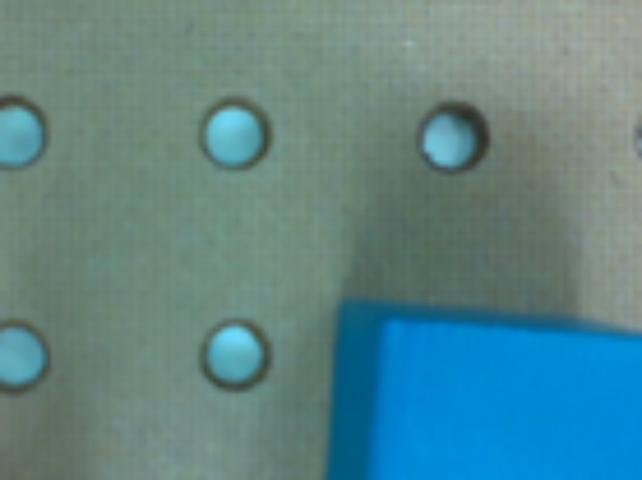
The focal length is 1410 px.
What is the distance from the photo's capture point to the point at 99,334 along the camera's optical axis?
0.15 meters

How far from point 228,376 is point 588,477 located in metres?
0.04

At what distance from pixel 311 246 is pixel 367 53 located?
0.02 meters

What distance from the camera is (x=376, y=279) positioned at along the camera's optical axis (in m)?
0.16

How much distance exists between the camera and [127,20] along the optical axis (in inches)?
6.09

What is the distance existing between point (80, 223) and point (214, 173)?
0.63 inches

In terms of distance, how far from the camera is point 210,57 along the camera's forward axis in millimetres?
156

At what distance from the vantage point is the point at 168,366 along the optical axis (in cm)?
15.6

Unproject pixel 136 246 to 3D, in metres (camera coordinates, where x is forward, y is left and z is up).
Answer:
(0.155, 0.020, -0.001)

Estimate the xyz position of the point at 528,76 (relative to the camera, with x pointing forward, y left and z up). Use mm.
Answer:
(163, -23, 18)

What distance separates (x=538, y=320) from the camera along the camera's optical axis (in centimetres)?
15.2

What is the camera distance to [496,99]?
0.16 m

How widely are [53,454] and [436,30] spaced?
64 millimetres

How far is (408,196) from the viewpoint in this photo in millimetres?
161

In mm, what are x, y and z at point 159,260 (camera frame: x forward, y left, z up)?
(156, 18, -2)

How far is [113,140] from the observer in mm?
155
